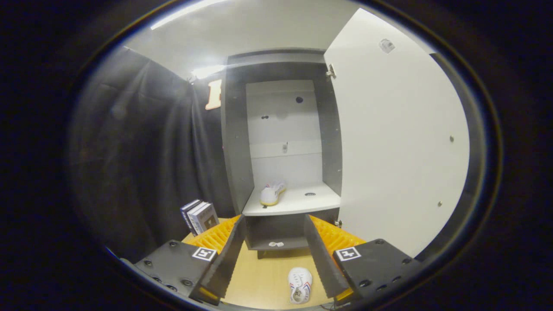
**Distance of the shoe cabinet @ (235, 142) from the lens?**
It's roughly 44.7 centimeters from the lens.

